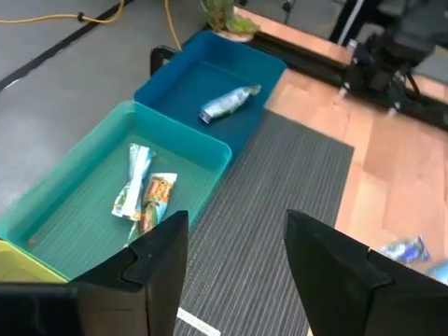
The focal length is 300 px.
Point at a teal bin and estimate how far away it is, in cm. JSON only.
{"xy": [59, 224], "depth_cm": 39.9}
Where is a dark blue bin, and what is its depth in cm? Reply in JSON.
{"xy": [218, 64], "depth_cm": 64.4}
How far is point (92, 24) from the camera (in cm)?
214.7
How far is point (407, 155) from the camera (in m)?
0.57
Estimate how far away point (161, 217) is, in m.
0.41
